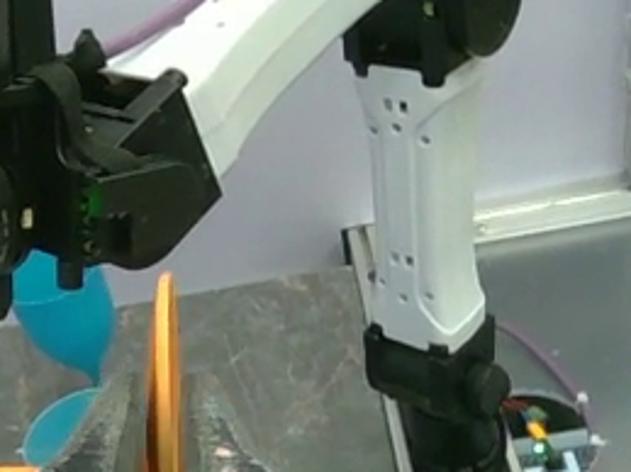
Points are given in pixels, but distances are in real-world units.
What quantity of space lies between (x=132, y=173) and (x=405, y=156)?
0.259 meters

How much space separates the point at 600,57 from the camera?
3.017 feet

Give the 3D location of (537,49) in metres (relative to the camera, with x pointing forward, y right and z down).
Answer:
(0.906, 0.198, -0.169)

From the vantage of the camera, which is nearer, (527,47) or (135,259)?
(135,259)

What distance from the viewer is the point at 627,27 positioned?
2.978 feet

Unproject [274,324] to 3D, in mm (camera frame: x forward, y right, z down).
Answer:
(908, -41, 85)

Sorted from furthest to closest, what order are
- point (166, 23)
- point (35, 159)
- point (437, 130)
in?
point (437, 130) → point (166, 23) → point (35, 159)

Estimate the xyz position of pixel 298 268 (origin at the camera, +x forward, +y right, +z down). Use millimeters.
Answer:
(1026, -21, 36)

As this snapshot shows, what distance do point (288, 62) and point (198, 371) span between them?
0.507 meters

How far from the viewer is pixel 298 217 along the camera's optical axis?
988 millimetres

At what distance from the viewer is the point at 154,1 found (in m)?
0.834

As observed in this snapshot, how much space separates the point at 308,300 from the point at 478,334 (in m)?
0.308

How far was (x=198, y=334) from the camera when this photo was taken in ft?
2.997

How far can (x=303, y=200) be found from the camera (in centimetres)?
97.7

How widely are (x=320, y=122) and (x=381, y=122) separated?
377 millimetres

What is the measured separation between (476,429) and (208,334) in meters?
0.312

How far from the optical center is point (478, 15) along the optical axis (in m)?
0.500

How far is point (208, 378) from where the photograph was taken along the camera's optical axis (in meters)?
0.863

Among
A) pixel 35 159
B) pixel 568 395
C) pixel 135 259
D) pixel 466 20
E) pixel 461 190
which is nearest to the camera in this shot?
pixel 35 159

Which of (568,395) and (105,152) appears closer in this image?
(105,152)

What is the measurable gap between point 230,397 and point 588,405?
29.3 cm

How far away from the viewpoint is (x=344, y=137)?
37.06 inches
